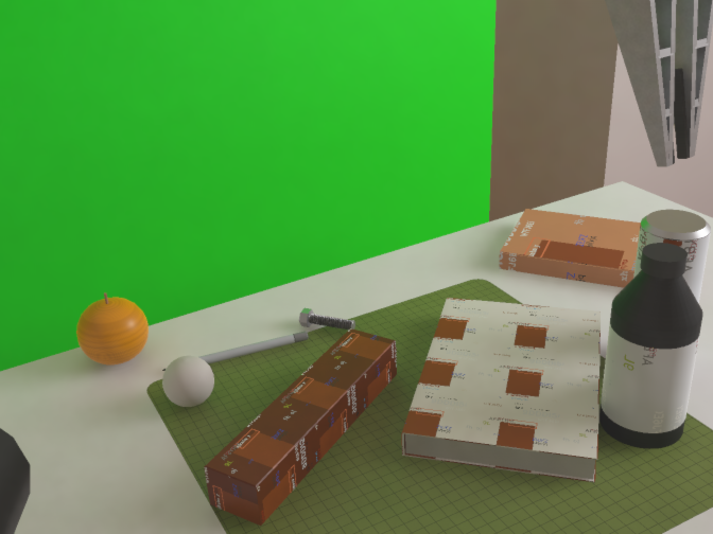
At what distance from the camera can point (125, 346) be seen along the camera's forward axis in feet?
2.46

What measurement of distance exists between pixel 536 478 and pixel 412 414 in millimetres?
103

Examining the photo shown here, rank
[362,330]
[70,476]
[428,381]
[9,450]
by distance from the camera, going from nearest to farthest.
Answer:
1. [9,450]
2. [70,476]
3. [428,381]
4. [362,330]

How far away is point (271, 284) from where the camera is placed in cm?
123.6

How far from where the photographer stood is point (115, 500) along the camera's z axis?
617 millimetres

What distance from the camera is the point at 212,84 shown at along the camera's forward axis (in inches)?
42.19

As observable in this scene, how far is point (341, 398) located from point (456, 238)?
1.212ft

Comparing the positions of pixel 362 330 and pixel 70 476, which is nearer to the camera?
pixel 70 476

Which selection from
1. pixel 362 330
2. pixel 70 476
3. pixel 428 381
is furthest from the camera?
pixel 362 330

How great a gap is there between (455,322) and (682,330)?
0.22 metres

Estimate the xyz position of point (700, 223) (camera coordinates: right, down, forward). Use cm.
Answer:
(27.3, -3.5, 67.8)

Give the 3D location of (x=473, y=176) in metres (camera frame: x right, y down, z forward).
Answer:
(0.186, -0.144, 1.353)

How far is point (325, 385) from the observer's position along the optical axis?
0.67 m

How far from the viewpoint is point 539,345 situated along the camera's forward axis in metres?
0.73

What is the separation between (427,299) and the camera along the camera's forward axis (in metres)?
0.86

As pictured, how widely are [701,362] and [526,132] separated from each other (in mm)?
2066

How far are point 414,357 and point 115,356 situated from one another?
0.27 m

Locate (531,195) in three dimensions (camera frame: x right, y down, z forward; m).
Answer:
(0.572, -0.235, 2.792)

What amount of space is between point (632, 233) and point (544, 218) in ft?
0.32

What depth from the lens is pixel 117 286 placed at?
1113 millimetres

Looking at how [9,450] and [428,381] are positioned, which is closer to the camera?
[9,450]

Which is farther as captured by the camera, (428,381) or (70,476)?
(428,381)

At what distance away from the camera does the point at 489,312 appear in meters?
0.79
